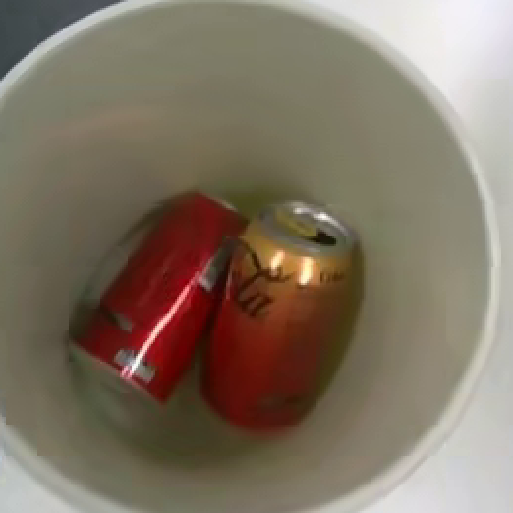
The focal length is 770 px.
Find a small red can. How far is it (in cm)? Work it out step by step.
Position in the image: (162, 303)
Opposite edges: (115, 376), (228, 206)
Span in pixels = √((228 - 115)² + (376 - 206)²) = 204 px
Real span ≈ 11.8 cm
Depth = focal length · real span / span in pixels = 770 · 11.8 / 204 = 44.5 cm
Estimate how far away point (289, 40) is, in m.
0.338
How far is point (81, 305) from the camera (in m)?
0.462
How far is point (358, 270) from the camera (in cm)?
43.5
